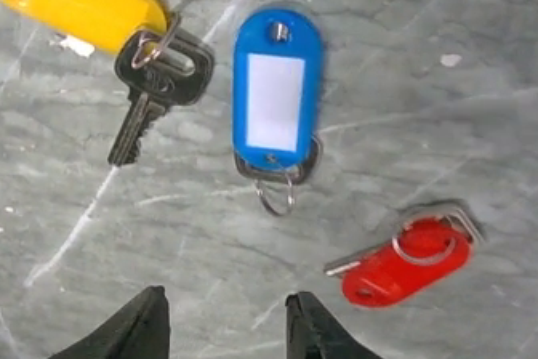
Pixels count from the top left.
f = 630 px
- So, is the blue tag within 0.02 m of the straight line the gripper's pointing along?
a. No
b. Yes
- a
- Is the red tag at <385, 279> to the right of the silver key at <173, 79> or to the left of it, in the image?
a. left
b. right
- b
- To place the silver key at the red tag at <385, 279>, would a person move it down or up in the picture?
a. up
b. down
- b
